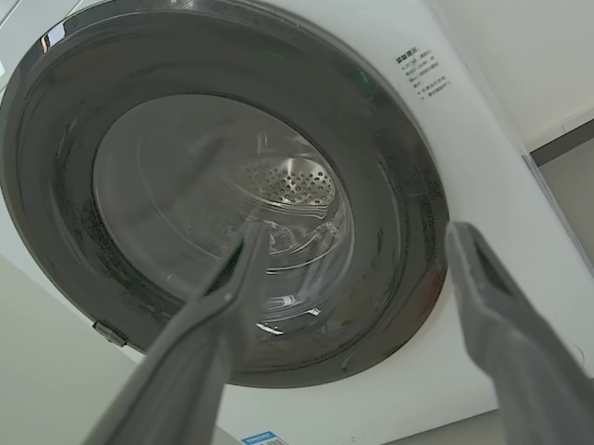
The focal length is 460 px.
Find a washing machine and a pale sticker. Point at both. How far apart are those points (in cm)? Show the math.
Washing machine: at (167, 66), depth ≈ 40.0 cm
Pale sticker: at (416, 62), depth ≈ 39.6 cm
Difference in the image plane ≈ 21.9 cm
Depth difference = 40.0 - 39.6 = 0.4 cm
Distance = √(difference in the image plane² + depth difference²) = √(21.9² + 0.4²) = 21.9 cm
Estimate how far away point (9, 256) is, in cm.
59.0
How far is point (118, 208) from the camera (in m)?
0.56
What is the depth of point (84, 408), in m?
1.25
